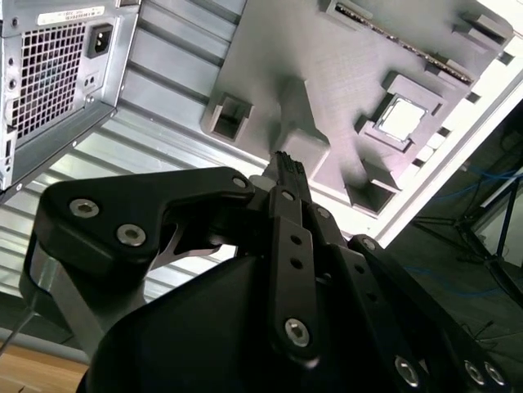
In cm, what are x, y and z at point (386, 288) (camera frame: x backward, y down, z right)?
(-10.4, 3.0, 4.1)

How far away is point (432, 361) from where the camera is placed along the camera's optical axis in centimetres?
8.5

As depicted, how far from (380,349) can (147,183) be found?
0.073 m

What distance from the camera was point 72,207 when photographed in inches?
2.89

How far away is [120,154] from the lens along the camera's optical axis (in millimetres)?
362

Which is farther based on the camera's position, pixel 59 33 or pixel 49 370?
pixel 49 370

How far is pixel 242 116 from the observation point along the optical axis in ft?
1.016

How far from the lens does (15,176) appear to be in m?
0.200

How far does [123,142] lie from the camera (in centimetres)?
35.4

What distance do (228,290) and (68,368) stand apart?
1.073 m

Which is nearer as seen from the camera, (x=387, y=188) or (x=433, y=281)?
(x=387, y=188)

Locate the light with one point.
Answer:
[402, 118]

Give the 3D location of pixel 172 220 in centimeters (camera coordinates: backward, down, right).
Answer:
(-9.8, 0.8, -2.7)

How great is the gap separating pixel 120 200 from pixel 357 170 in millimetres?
309

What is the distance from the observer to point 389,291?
103 millimetres

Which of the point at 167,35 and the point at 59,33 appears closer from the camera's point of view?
the point at 59,33

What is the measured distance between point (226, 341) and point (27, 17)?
0.567 feet

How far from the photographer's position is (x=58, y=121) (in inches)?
9.92
